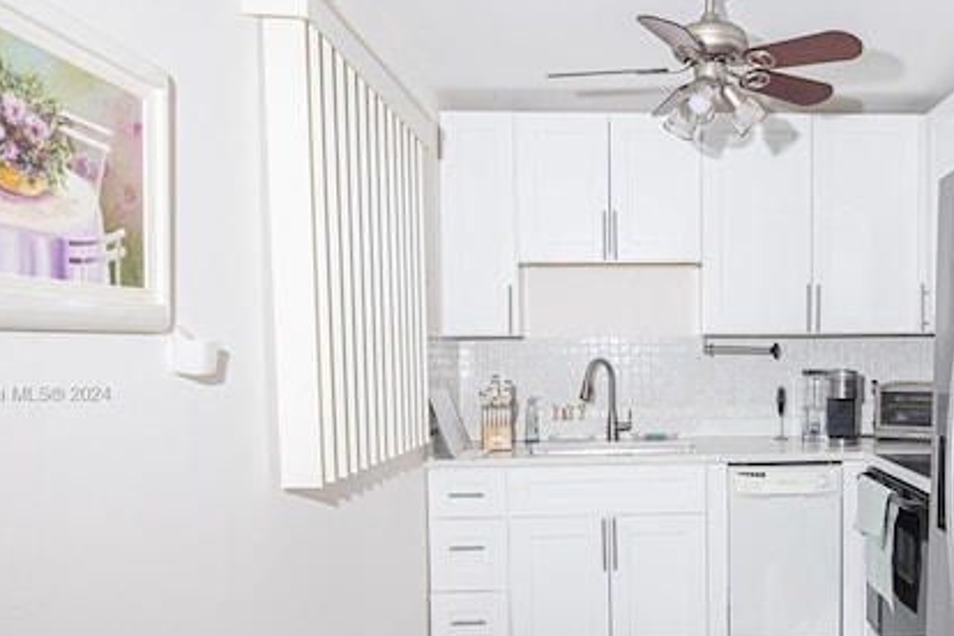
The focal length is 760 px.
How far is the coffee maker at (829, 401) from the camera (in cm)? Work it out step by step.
Endpoints: (833, 368), (833, 442)
Actual size ≈ 34.3 cm
Size in the image = 442 − 368 = 74 px
Depth = focal length × actual size ÷ size in the image = 760 × 34.3 ÷ 74 = 352.3 cm
